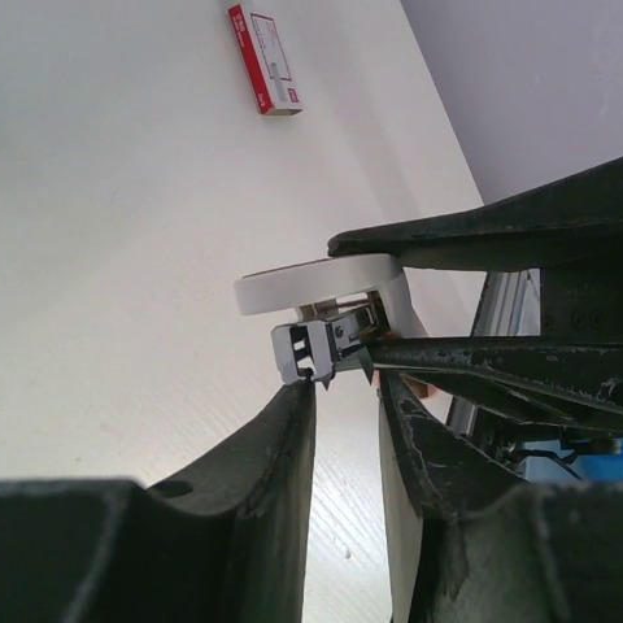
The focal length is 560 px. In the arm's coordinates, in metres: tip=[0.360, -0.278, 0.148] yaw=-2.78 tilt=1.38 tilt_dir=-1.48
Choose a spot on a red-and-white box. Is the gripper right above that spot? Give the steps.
Red-and-white box: at (274, 61)
Spot straight below the gripper: (64, 428)
Error right in the image ≈ 0.089 m
Error up in the image ≈ 0.252 m
Image right, in the arm's axes = (cos(yaw), sin(yaw)) = (cos(-2.78), sin(-2.78)) = (-0.935, -0.354)
Image up, in the arm's axes = (-sin(yaw), cos(yaw)) = (0.354, -0.935)
Move = error right · image right + error up · image up = 0.089 · (-0.935, -0.354) + 0.252 · (0.354, -0.935) = (0.006, -0.267) m
Goal = tip + move = (0.360, -0.278) + (0.006, -0.267) = (0.366, -0.545) m
Length of the move = √(0.006² + (-0.267)²) = 0.267 m
Lined up (within 0.02 m)? 0.267 ≥ 0.02, so no
